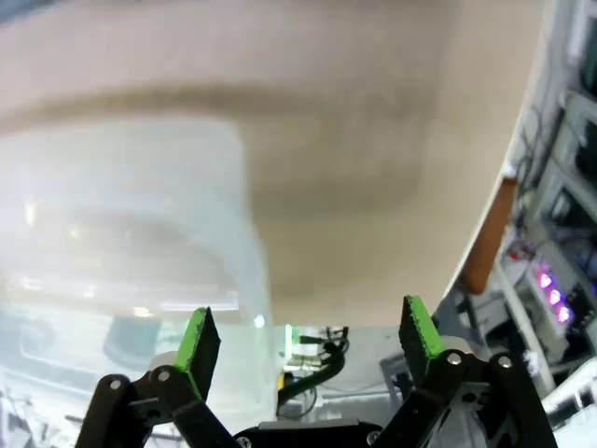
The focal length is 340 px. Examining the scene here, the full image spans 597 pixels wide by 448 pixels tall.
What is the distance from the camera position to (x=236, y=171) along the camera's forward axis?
196 mm

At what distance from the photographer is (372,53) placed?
15.2cm

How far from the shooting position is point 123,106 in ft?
0.544

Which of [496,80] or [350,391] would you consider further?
[350,391]

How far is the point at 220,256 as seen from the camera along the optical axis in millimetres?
241

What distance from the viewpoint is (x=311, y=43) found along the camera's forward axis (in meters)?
0.149

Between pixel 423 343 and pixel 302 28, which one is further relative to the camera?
pixel 302 28

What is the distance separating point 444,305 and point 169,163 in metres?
1.439

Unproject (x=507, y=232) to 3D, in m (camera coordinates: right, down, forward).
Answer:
(0.975, 0.004, 1.375)

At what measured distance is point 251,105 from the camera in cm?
17.0

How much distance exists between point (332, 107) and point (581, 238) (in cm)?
141.3

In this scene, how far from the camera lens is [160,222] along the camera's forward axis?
220mm

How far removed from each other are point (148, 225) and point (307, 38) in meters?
0.159

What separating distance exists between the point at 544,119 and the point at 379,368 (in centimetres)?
177.1

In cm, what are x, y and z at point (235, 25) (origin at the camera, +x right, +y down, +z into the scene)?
(-3.1, -10.0, 14.2)

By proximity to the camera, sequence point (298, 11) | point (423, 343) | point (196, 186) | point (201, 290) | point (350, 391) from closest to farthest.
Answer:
point (423, 343)
point (298, 11)
point (196, 186)
point (201, 290)
point (350, 391)

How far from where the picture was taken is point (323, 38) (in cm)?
14.7

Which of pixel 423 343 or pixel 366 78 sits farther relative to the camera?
pixel 366 78

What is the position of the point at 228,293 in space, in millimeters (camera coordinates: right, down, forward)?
(-57, 50, 267)

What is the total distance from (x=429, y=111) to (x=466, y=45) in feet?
0.145

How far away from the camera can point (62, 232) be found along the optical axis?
223 mm

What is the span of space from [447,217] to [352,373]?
2144 millimetres

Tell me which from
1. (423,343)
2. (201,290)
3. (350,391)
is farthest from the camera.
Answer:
(350,391)
